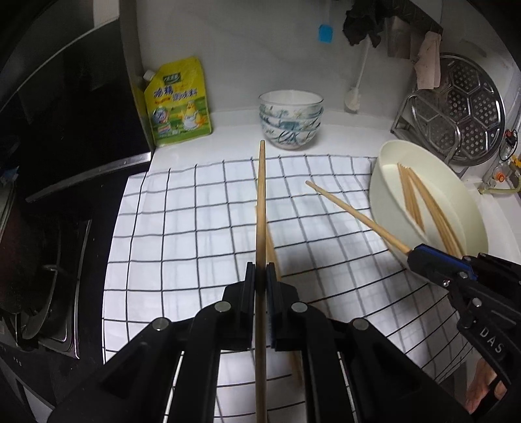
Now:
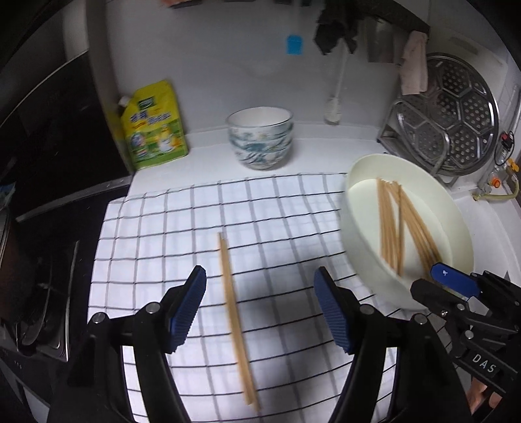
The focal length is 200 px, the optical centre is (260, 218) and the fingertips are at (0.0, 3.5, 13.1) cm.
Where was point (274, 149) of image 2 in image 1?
[306, 128]
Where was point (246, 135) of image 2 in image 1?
[281, 112]
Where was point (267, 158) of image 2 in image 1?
[299, 137]
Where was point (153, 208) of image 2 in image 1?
[180, 182]
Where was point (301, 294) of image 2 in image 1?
[342, 267]
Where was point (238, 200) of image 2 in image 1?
[273, 176]
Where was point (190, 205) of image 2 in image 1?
[223, 179]
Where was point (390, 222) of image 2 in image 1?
[414, 205]
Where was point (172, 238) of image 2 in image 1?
[204, 212]
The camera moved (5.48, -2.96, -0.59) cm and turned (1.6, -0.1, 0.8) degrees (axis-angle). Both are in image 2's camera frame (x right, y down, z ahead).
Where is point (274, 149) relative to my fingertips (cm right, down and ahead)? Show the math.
Same point in image 1: (306, 128)
Lens distortion: too large to triangulate
Depth ≈ 32.0 cm
Right of the camera ≈ 2.3 cm
Down from the camera ≈ -11.6 cm
From the fingertips = (right, down, depth) - fingertips = (2.3, -11.6, 32.0) - (0.0, 3.5, 13.1) = (2.3, -15.1, 18.9) cm
Would closing now pinch that exact spot? no
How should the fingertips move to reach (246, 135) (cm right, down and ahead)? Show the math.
Same point in image 1: (281, 112)
Lens distortion: too large to triangulate
Depth ≈ 29.7 cm
Right of the camera ≈ -2.2 cm
Down from the camera ≈ -13.2 cm
From the fingertips = (right, down, depth) - fingertips = (-2.2, -13.2, 29.7) - (0.0, 3.5, 13.1) = (-2.2, -16.7, 16.6) cm
Would closing now pinch that exact spot? no
